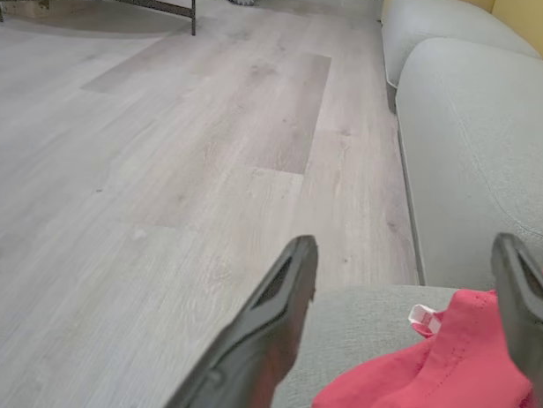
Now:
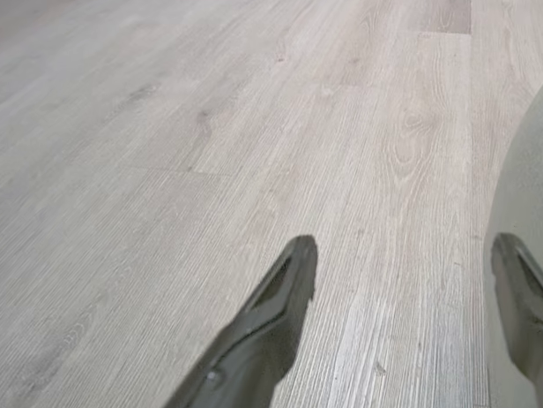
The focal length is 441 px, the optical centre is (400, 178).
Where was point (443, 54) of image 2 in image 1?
[272, 195]
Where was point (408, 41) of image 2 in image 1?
[241, 178]
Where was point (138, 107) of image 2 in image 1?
out of view
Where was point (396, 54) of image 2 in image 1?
[225, 191]
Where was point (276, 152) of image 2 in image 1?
[63, 307]
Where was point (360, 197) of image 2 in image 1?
[142, 364]
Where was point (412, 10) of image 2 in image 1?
[254, 142]
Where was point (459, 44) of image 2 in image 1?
[290, 185]
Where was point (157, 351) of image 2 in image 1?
out of view
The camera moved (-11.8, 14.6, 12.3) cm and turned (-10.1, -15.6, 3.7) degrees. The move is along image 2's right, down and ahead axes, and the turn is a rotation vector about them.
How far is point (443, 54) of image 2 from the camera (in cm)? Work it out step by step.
Match in image 1: (272, 195)
Lens distortion: small
With the camera's turn undone = (272, 195) rotated by (10.1, 15.6, -3.7) degrees = (394, 121)
Disparity in y = 121 - 54 = 67 px
Pixels from centre = 121 - 178 = -57 px
Depth = (focal length × move down - pixels from centre × move ahead) / disparity = (441 × 14.6 - (-57) × 12.3) / 67 = (6438.6 - (-701.1)) / 67 = 7139.7 / 67 = 106.6 cm
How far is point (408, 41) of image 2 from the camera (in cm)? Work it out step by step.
Match in image 1: (241, 178)
Lens distortion: small
With the camera's turn undone = (241, 178) rotated by (10.1, 15.6, -3.7) degrees = (364, 107)
Disparity in y = 107 - 41 = 66 px
Pixels from centre = 107 - 178 = -71 px
Depth = (focal length × move down - pixels from centre × move ahead) / disparity = (441 × 14.6 - (-71) × 12.3) / 66 = (6438.6 - (-873.3)) / 66 = 7311.9 / 66 = 110.8 cm
